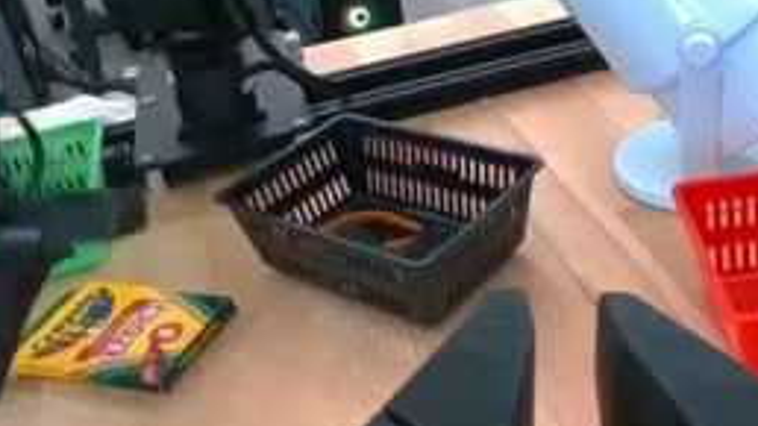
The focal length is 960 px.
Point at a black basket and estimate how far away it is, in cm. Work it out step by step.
Location: (359, 165)
Endpoints: (233, 183), (517, 249)
Size in the image = √((517 - 233)² + (249 - 183)²) = 292 px
Physical size ≈ 16.7 cm
Depth = focal length · physical size / size in the image = 960 · 16.7 / 292 = 54.9 cm
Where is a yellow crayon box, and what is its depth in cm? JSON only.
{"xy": [118, 336], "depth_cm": 50.6}
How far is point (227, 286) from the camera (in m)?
0.555
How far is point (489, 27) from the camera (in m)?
0.819
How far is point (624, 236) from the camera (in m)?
0.546
